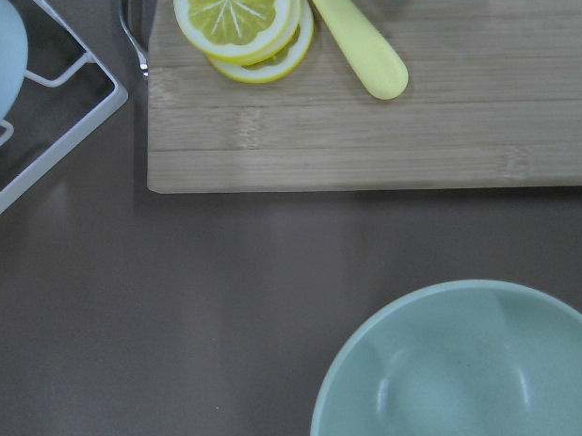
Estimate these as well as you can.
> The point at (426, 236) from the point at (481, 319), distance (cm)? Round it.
approx. 5 centimeters
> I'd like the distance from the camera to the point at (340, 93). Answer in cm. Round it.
approx. 23 centimeters
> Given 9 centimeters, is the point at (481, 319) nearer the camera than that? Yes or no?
no
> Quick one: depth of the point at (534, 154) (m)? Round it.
approx. 0.22 meters
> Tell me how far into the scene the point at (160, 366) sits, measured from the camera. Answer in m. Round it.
approx. 0.24 meters
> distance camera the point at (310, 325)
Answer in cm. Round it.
approx. 23 centimeters
